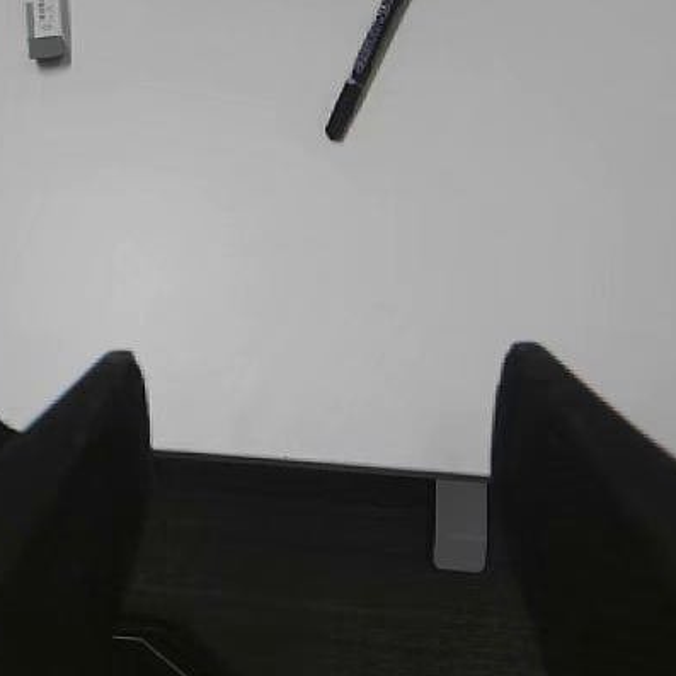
Input: left or right of the gripper, the pen?
Output: right
Input: Quick check: fingertips to the pen, along the approach axis, how far in centimetres?
Output: 29.1 cm
